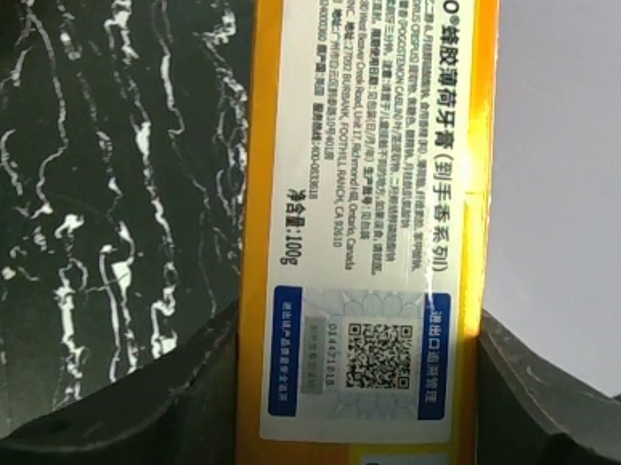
Let me check the distance from the printed box near (369,88) to the point at (586,53). Report lengths in cm. No need to be exact.
Answer:
71 cm
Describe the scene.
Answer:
A yellow-orange box with a white label printed mostly in Chinese is held up close to the camera between dark gripper fingers. Behind it on the left is a dark surface with white marble-like veins, and on the right is a plain pale grey area.
Check the photo: how much farther is the point at (583,108) than the point at (21,279) in cm? No need to be exact.
Answer:
34 cm
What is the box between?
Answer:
The dark gripper fingers
Note to self: check how much farther the point at (578,183) is from the camera than the printed box near (369,88). Report lengths in cm. No need to be exact.
Answer:
60 cm
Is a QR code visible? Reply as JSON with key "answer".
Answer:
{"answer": "yes"}
